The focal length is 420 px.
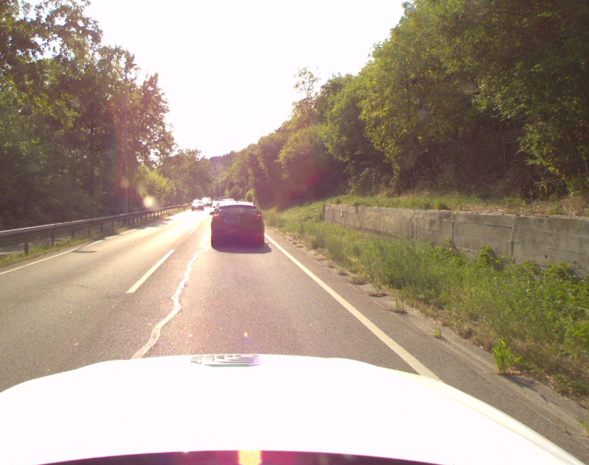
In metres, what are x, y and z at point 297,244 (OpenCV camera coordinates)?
(0.01, 0.38, 14.41)

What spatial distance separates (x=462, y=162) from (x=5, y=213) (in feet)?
57.2

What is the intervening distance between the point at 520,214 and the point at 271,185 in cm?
4421

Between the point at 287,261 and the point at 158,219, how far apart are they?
25025 mm

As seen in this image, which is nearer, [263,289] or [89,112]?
[263,289]

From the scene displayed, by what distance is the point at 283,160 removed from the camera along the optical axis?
35.3 metres

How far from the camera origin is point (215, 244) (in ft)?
44.7

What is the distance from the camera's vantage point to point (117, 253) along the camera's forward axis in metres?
11.6

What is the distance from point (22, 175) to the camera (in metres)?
17.4

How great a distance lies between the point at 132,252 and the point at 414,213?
784cm

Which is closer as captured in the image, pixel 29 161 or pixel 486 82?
pixel 486 82

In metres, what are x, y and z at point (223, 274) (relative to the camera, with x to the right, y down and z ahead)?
(-1.47, 0.83, 8.38)

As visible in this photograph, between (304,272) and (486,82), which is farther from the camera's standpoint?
(486,82)

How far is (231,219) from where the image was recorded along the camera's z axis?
43.4 ft

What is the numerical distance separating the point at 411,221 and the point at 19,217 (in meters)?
16.9

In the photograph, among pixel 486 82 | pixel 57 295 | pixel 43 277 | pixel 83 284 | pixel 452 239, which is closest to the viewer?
pixel 57 295

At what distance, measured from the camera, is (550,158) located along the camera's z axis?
29.0 ft

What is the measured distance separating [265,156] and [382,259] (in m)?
35.0

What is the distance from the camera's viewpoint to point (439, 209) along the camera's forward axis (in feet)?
35.1

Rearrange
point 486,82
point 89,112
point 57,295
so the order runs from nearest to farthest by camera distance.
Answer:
point 57,295 → point 486,82 → point 89,112

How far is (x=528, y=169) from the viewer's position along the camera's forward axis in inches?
411

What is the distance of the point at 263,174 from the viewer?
49475 mm

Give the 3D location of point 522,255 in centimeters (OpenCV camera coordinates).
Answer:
(345, 32, 740)
